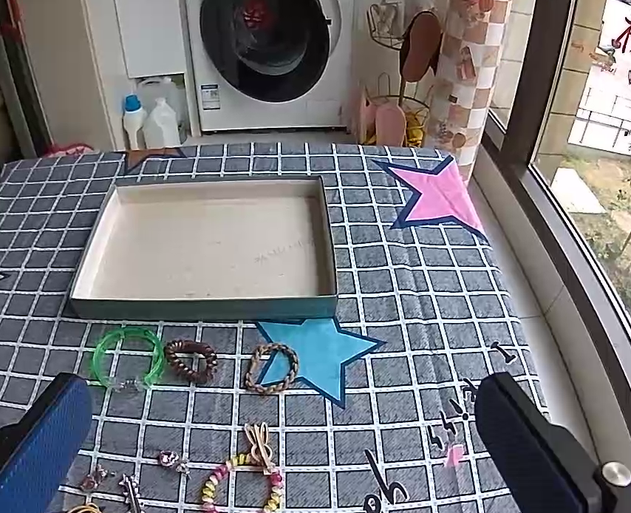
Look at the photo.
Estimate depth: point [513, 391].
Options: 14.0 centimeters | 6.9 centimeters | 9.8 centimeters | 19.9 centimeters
9.8 centimeters
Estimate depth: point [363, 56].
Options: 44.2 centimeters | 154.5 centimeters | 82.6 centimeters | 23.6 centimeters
154.5 centimeters
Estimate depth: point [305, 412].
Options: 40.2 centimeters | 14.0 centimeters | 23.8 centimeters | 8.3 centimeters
40.2 centimeters
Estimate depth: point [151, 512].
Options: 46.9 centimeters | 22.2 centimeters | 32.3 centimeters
32.3 centimeters
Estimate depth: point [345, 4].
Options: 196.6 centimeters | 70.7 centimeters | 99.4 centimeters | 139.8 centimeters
139.8 centimeters
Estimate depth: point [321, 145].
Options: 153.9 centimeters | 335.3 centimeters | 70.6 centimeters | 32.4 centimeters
70.6 centimeters
